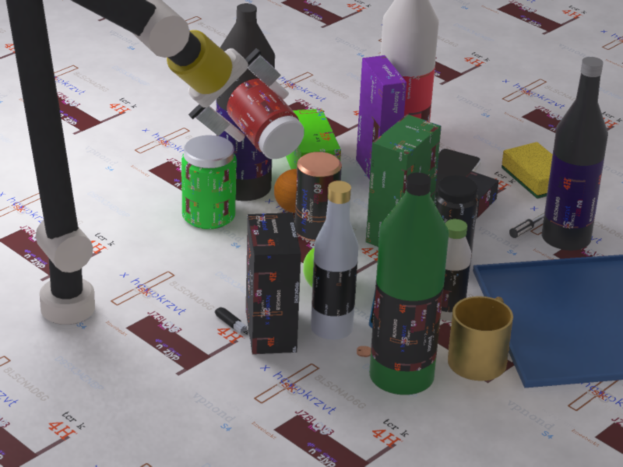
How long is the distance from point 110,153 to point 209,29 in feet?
1.557

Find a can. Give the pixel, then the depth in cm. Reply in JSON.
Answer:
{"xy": [314, 191], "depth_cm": 241.6}

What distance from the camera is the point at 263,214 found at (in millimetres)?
2225

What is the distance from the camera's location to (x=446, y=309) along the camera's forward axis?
2.305m

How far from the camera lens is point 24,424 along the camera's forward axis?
2.098 m

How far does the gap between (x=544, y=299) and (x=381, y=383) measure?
32.2 centimetres

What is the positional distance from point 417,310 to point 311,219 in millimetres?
390

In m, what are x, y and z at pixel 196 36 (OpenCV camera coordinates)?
(-0.150, -0.258, 2.145)

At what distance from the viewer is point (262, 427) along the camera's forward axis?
6.923 feet

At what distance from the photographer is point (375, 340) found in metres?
2.157

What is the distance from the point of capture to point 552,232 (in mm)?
2470

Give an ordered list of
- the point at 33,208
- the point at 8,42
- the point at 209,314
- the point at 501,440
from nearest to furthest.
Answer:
1. the point at 501,440
2. the point at 209,314
3. the point at 33,208
4. the point at 8,42

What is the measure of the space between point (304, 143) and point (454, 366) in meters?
0.518

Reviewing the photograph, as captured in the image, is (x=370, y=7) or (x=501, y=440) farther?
(x=370, y=7)

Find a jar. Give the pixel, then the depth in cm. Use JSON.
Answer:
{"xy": [209, 182], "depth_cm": 243.1}

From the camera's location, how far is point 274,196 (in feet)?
8.427

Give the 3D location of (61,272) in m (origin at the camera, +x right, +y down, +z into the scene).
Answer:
(-0.342, 0.053, 2.239)

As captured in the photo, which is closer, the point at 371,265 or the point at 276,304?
the point at 276,304

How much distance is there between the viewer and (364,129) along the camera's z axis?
2607 millimetres
